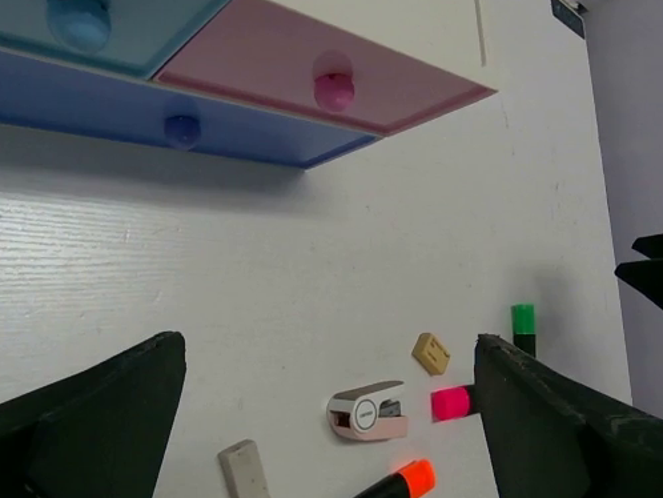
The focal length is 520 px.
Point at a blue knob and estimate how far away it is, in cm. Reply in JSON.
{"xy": [79, 17], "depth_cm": 16.3}
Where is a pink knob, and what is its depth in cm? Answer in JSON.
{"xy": [333, 88], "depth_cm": 24.0}
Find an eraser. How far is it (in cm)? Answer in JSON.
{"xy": [241, 460], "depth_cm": 31.3}
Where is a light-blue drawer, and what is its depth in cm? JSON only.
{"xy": [108, 15], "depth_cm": 17.1}
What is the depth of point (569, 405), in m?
0.09
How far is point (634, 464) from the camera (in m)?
0.07
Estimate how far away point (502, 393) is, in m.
0.12
